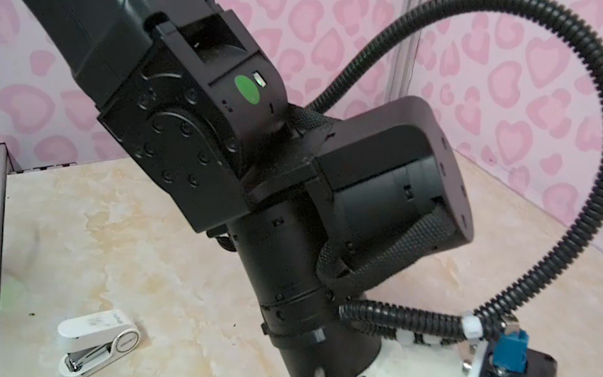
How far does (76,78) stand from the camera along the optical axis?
0.194 m

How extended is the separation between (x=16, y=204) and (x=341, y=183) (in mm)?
530

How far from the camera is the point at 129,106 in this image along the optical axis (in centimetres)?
19.3

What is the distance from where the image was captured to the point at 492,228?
60.5cm

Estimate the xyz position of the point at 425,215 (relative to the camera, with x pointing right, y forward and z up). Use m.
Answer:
(0.054, 0.185, -0.011)

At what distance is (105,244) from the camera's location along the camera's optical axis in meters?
0.515

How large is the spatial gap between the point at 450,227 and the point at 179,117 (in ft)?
0.405

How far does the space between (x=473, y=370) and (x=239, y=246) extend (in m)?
0.128

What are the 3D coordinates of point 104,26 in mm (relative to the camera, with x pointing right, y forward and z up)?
(-79, 181, 61)

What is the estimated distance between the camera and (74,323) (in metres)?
0.368

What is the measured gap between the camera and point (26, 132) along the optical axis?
0.688m

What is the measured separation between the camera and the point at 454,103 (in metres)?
0.821

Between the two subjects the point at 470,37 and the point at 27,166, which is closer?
the point at 27,166

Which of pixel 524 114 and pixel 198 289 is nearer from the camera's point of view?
pixel 198 289

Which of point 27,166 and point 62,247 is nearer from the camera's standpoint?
point 62,247

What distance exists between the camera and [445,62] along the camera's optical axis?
83.2 cm

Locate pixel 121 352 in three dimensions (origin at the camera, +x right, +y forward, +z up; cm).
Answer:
(-16.2, 39.6, -14.0)

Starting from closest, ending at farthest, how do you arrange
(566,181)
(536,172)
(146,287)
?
(146,287), (566,181), (536,172)

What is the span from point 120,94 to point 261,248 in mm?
93

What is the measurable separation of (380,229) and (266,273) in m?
0.066

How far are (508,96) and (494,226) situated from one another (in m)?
0.233

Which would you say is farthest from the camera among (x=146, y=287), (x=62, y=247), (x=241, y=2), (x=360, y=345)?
(x=241, y=2)

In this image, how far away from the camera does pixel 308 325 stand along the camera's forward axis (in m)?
0.223
